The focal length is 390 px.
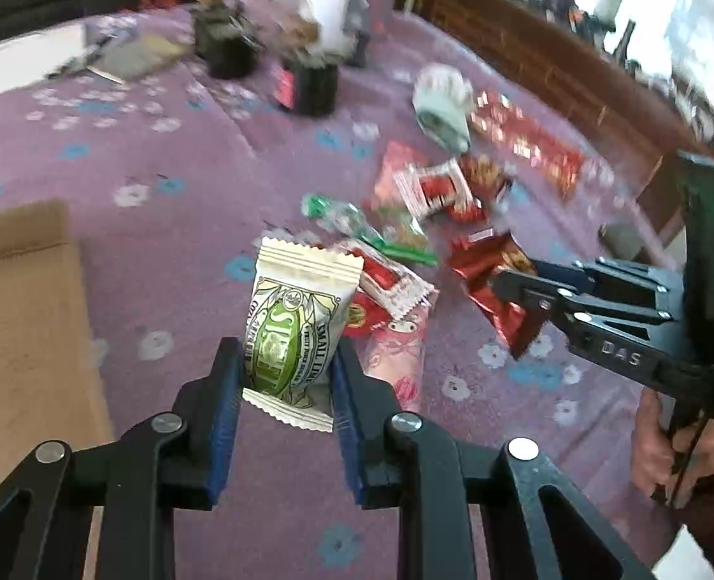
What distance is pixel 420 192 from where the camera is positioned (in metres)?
0.300

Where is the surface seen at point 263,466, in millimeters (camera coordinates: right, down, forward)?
(-43, 88, 177)

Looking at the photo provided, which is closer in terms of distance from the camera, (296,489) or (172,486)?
(172,486)

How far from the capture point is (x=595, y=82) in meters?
0.780

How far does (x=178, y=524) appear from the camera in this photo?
14.8 centimetres

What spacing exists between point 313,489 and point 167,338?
0.113m

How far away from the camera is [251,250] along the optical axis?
0.811 ft

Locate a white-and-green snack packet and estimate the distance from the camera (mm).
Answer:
[298, 332], 105 mm

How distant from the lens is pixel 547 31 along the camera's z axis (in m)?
0.832

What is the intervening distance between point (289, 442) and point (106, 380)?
0.335 feet

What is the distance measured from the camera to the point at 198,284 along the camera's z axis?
0.222 metres

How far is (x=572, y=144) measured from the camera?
449mm

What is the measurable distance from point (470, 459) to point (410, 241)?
0.208 m

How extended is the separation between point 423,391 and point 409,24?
0.639m

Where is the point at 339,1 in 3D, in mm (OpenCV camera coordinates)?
(-6, -339, 376)

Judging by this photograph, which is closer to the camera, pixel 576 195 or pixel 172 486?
pixel 172 486

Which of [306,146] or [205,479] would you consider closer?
[205,479]

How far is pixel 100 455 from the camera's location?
0.064 m

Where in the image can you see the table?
(151, 223)
